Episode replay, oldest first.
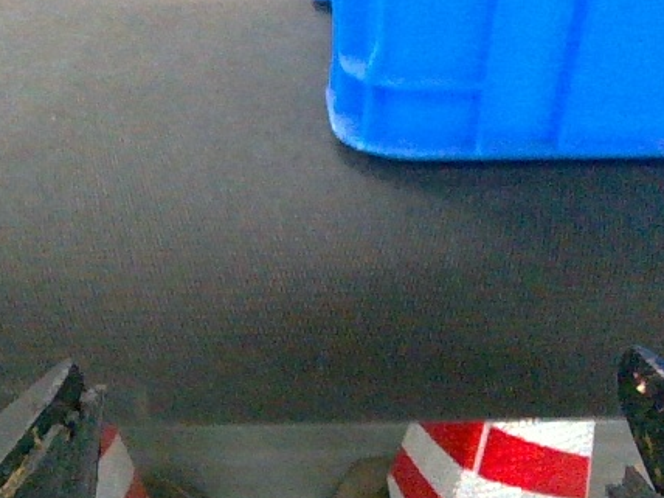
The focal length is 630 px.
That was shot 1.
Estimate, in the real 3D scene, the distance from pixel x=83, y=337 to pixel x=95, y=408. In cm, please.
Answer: 10.9cm
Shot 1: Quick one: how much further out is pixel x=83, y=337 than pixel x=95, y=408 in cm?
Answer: 10.0cm
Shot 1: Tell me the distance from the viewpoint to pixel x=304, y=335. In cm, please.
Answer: 19.9cm
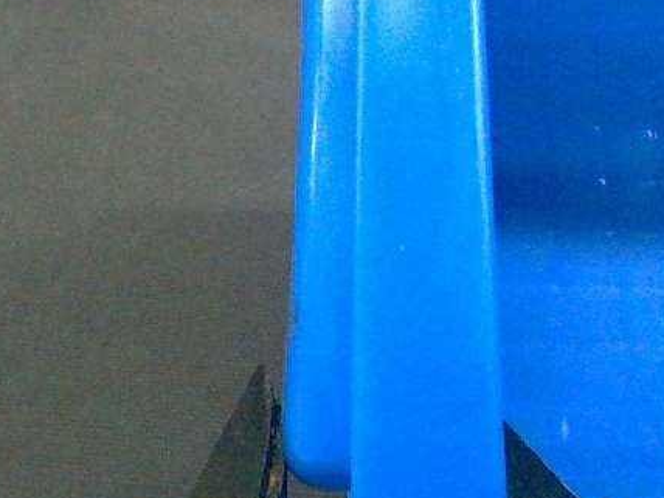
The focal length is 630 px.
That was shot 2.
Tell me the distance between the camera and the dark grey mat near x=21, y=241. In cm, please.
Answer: 37.5cm
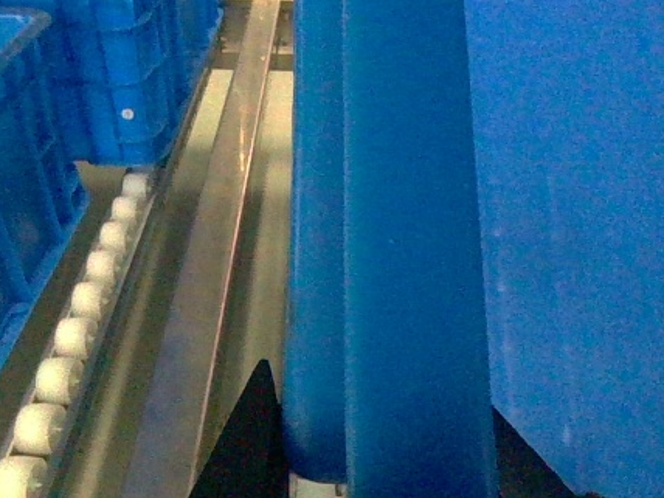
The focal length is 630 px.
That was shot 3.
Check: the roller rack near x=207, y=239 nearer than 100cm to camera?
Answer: yes
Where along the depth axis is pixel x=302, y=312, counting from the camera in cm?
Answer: 8.1cm
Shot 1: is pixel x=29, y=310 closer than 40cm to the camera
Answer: yes
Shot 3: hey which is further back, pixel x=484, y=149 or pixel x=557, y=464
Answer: pixel x=484, y=149
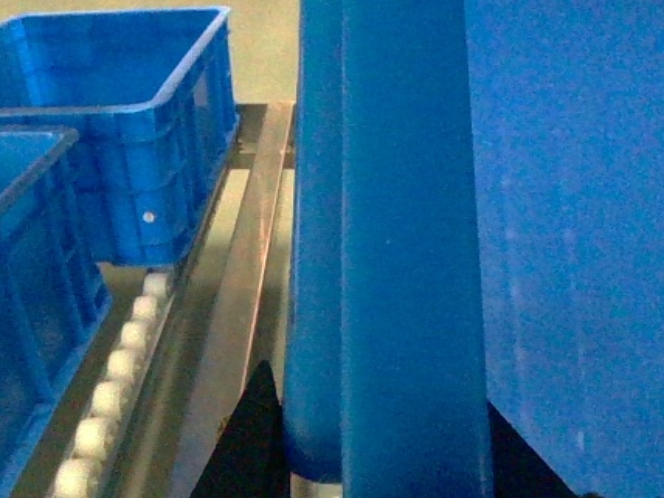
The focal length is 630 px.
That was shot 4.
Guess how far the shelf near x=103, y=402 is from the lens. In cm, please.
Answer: 46.1cm
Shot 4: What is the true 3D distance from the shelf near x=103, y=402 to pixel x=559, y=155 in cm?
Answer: 36.8cm
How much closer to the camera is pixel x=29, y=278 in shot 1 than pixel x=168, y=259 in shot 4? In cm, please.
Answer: 37.8cm
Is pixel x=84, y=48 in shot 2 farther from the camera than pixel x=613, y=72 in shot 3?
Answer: yes
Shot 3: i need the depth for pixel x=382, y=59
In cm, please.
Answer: 7.4cm
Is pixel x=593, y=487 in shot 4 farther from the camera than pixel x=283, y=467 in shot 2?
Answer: yes
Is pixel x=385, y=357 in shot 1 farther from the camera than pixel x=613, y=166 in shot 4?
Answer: no
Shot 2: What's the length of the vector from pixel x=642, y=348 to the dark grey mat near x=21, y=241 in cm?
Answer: 33.7cm
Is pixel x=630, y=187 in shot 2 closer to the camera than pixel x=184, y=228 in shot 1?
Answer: no
